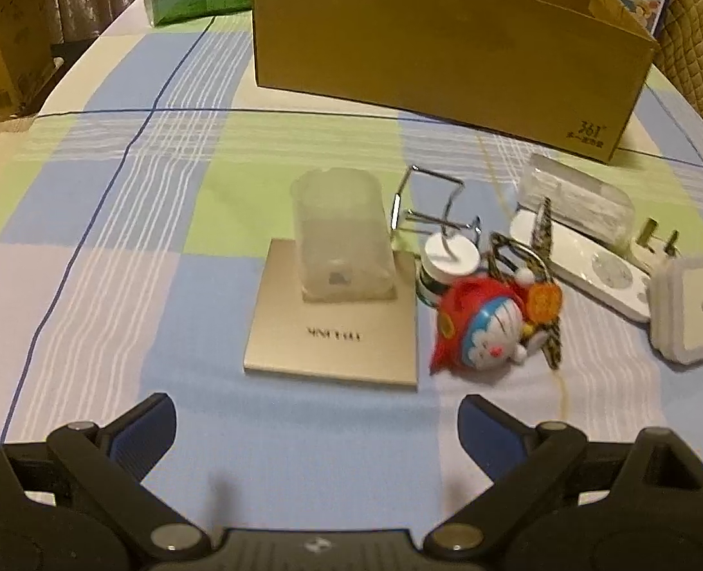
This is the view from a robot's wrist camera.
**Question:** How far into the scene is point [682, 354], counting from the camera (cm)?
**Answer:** 23.9 centimetres

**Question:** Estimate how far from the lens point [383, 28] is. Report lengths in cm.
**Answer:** 34.2 centimetres

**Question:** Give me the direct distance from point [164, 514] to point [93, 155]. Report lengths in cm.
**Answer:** 35.6 centimetres

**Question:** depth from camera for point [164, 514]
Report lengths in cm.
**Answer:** 6.3 centimetres

